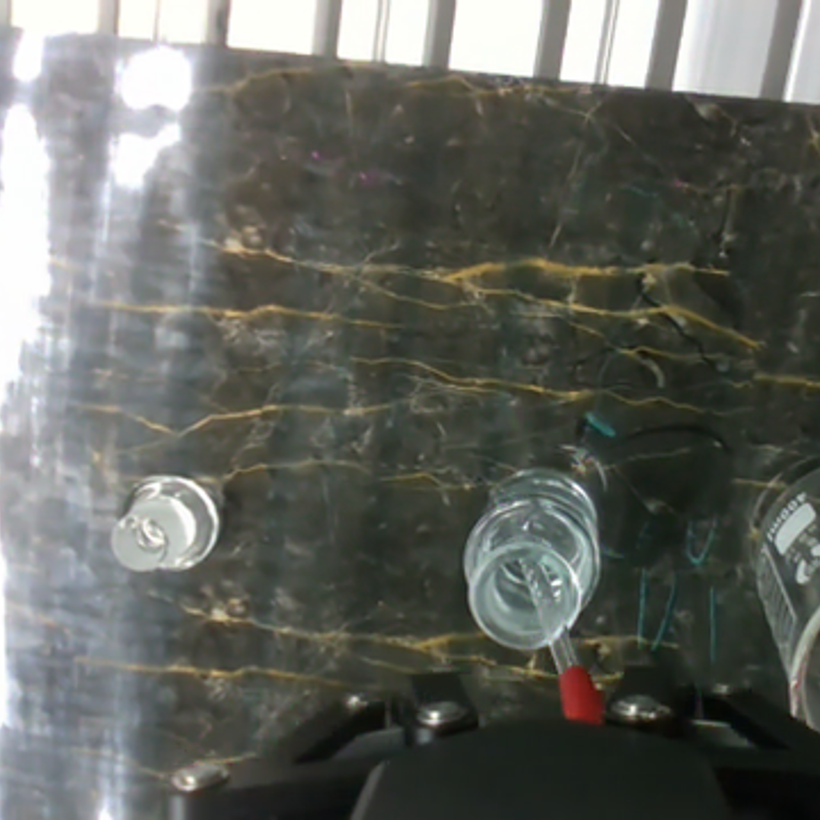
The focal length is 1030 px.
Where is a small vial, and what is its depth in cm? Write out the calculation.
Position in the image: (165, 536)
Edges: (165, 477), (165, 570)
Size in pixels = 570 - 477 = 93 px
True size: about 3.6 cm
Depth = focal length * true size / size in pixels = 1030 * 3.6 / 93 = 39.9 cm
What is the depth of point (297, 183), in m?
0.375
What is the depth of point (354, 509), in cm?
39.8
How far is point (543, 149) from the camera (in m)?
0.367
